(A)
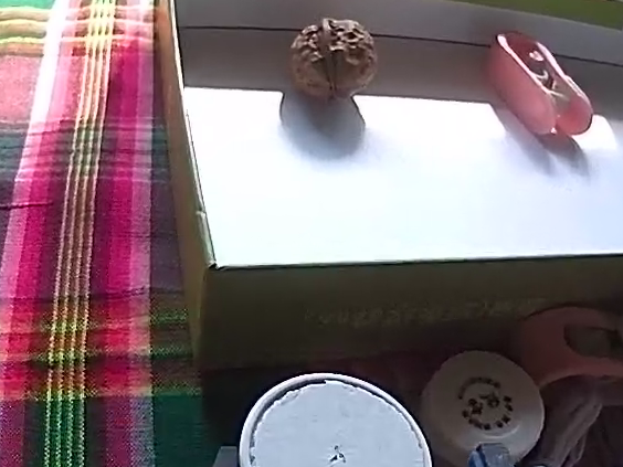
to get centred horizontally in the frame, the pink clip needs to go left.
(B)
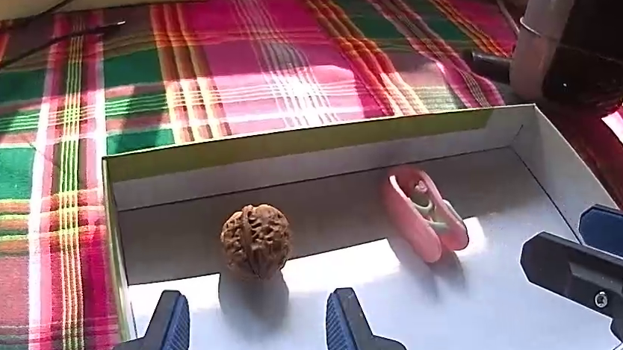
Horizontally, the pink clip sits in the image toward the right.
